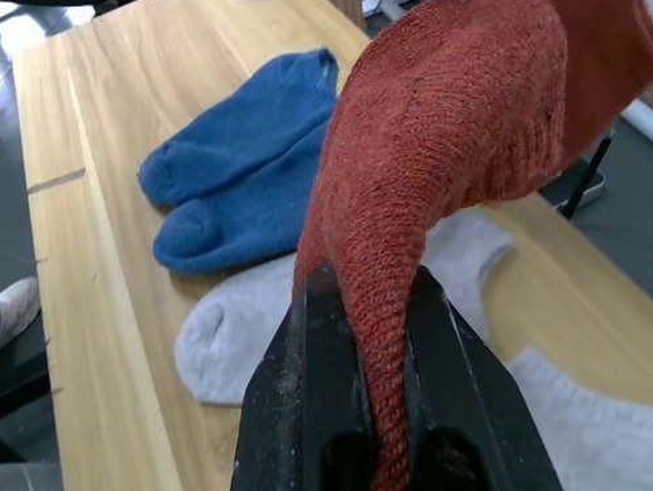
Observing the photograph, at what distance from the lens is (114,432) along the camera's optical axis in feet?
0.934

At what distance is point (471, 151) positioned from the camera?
8.6cm

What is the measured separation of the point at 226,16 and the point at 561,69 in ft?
1.589

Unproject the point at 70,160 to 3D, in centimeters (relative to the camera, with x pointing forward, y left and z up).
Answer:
(42.3, 21.4, 7.0)

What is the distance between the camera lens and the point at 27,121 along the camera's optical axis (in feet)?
1.524

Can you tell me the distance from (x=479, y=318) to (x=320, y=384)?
9.47 inches

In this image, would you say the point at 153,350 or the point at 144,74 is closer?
the point at 153,350

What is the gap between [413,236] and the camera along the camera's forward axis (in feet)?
0.241

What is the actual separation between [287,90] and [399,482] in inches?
14.69

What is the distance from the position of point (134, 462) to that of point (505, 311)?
0.708 ft

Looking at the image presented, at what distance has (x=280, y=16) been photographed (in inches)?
19.60

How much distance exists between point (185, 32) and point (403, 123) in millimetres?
498

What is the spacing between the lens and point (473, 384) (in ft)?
0.207

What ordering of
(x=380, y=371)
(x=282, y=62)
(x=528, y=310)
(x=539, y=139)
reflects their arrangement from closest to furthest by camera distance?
1. (x=380, y=371)
2. (x=539, y=139)
3. (x=528, y=310)
4. (x=282, y=62)

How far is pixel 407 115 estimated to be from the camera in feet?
0.278

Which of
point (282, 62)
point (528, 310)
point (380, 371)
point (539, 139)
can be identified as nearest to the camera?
point (380, 371)

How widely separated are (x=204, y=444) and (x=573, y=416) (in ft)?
0.607

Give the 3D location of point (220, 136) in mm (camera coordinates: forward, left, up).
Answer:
(381, 79, 81)

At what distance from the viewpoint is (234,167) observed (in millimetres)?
356

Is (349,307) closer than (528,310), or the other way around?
(349,307)

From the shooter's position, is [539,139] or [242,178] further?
[242,178]

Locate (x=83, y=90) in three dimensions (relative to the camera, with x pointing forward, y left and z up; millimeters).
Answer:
(486, 235, 150)

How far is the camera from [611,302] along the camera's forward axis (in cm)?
28.4
